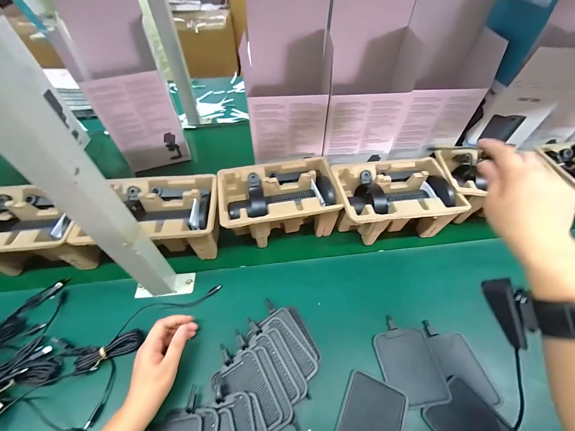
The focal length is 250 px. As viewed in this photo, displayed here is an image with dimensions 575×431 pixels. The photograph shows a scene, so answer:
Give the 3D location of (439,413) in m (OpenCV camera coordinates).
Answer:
(0.205, 0.267, 0.340)

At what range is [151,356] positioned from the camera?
340 millimetres

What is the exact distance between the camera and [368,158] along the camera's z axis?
57.9 cm

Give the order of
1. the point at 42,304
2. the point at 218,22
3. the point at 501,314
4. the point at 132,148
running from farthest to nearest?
the point at 218,22
the point at 132,148
the point at 42,304
the point at 501,314

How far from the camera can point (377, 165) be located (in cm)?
52.5

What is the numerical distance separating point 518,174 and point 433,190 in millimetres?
238

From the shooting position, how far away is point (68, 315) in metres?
0.431

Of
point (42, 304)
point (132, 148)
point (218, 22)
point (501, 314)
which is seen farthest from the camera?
point (218, 22)

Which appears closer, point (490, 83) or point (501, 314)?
point (501, 314)

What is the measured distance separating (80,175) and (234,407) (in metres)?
0.335

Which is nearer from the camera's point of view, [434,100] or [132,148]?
[434,100]

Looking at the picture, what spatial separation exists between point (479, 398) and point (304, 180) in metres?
0.427

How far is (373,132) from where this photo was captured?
523mm

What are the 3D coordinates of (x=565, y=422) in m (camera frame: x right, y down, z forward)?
(0.259, 0.193, 0.235)

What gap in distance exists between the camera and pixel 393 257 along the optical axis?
506 mm

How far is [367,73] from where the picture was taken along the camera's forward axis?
0.509 m

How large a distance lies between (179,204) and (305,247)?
277 mm

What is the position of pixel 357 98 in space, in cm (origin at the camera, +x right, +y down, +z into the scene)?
(12.8, -21.4, 46.1)

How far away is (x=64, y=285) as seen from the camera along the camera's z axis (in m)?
0.459

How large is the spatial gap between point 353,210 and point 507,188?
0.680 ft

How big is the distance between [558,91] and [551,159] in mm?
137

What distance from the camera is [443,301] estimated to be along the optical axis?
0.432 metres

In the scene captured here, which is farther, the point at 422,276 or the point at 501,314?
the point at 422,276
